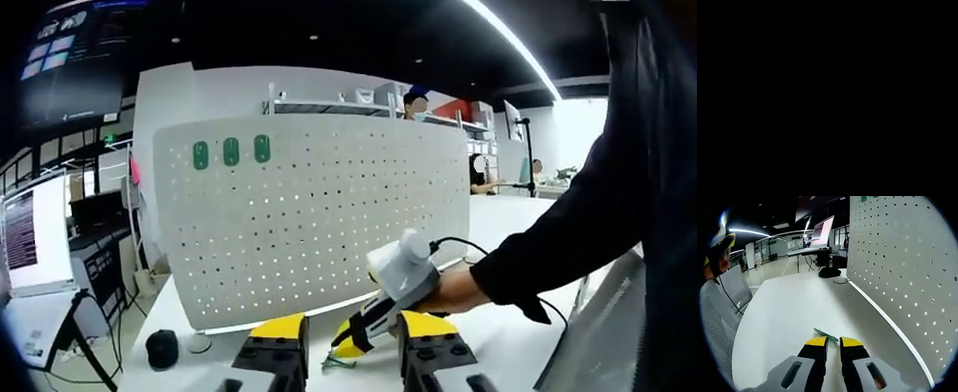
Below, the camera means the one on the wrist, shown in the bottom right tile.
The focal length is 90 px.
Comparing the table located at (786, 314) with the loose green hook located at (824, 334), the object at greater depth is the table.
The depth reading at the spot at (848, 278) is 32 centimeters.
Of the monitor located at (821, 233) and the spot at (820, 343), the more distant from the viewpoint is the monitor located at (821, 233).
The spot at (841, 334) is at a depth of 14 centimeters.
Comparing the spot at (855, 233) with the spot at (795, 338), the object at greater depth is the spot at (855, 233).
